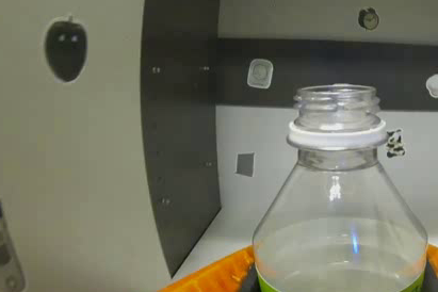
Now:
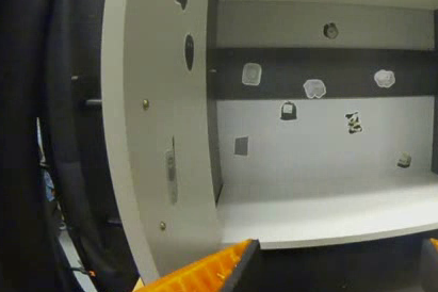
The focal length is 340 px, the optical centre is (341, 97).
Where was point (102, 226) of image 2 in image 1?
hidden
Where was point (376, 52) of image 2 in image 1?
[430, 51]
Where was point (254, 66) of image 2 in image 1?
[263, 63]
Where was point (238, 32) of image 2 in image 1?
[245, 18]
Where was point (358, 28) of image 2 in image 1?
[406, 17]
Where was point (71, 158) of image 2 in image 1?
hidden
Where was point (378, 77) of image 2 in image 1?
[432, 84]
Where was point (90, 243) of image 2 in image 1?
hidden
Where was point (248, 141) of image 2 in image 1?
[254, 158]
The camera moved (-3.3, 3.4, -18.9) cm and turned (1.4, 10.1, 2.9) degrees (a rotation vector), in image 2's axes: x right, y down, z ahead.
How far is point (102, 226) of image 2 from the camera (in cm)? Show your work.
Same point in image 1: hidden, so can't triangulate
Depth by eye: about 64.0 cm
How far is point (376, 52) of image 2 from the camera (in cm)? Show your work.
Same point in image 1: (430, 51)
Lens distortion: too large to triangulate
Depth by eye: about 74.4 cm
